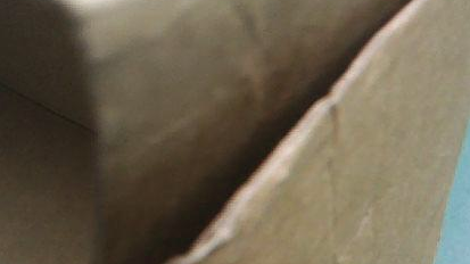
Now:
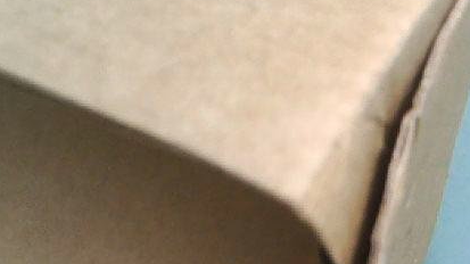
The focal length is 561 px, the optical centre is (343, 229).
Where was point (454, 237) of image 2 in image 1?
out of view
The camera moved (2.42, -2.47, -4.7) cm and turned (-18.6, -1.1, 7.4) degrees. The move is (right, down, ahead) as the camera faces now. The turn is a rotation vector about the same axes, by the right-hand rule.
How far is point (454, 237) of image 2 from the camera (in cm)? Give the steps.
In image 1: out of view, so can't triangulate
Depth by eye ≈ 29.1 cm
